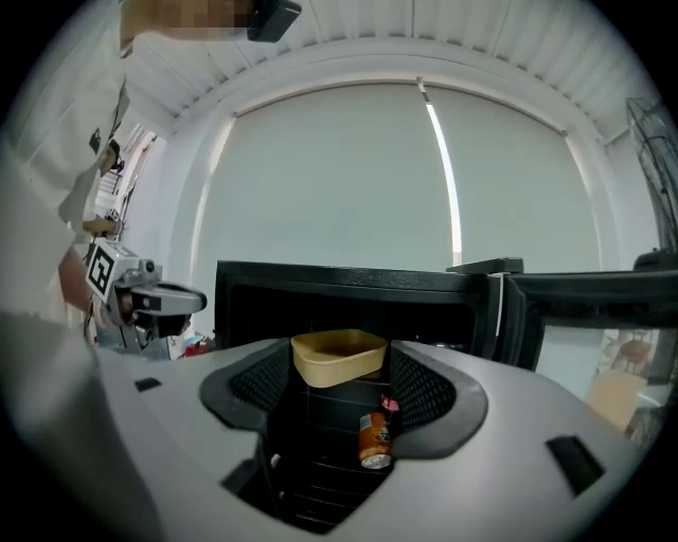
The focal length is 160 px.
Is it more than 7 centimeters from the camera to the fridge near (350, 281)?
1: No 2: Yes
2: Yes
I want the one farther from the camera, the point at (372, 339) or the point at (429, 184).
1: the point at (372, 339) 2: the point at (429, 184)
2: the point at (429, 184)
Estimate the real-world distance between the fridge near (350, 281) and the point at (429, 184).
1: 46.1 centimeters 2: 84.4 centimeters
2: 84.4 centimeters
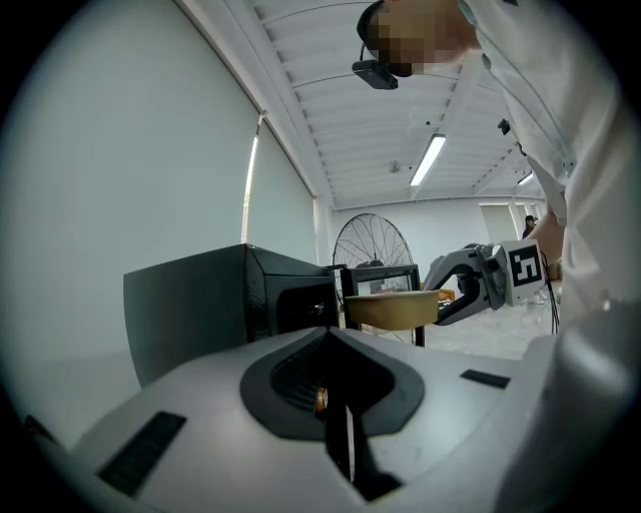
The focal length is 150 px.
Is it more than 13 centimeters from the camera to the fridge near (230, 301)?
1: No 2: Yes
1: No
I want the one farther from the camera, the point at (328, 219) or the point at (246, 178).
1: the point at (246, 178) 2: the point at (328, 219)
2: the point at (328, 219)
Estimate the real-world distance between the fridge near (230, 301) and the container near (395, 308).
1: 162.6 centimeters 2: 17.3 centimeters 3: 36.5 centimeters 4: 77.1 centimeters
2: 17.3 centimeters
